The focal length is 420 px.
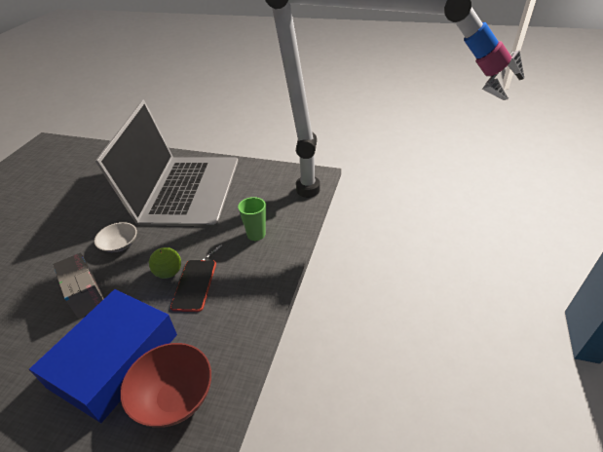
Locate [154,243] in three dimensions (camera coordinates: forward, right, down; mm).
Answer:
(1128, -395, 47)

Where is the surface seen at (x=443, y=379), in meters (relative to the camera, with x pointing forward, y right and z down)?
(1.584, 0.538, 0.584)

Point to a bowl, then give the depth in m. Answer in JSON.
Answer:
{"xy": [116, 237], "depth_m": 1.145}

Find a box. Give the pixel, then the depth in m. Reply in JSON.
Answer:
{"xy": [102, 353], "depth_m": 0.791}

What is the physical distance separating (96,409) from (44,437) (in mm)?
114

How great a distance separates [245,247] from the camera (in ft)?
3.608

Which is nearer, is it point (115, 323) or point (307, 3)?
point (115, 323)

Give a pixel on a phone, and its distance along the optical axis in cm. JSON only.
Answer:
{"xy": [193, 285], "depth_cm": 99.7}

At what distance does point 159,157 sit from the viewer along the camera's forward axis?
52.67 inches

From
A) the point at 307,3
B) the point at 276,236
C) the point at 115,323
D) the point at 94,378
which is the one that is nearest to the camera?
the point at 94,378

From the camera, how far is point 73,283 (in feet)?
3.039

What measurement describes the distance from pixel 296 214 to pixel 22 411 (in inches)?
30.01

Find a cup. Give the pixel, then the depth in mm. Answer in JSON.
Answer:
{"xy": [253, 220], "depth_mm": 1062}

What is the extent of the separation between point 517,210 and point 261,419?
172.6 cm

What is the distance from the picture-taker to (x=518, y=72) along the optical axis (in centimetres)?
101.0

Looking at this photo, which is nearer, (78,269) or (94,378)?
(94,378)

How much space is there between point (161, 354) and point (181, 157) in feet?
2.567

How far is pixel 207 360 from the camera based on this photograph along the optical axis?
2.579 feet

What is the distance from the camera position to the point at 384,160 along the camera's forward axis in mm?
2727

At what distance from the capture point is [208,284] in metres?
0.998

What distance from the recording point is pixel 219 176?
1329 millimetres
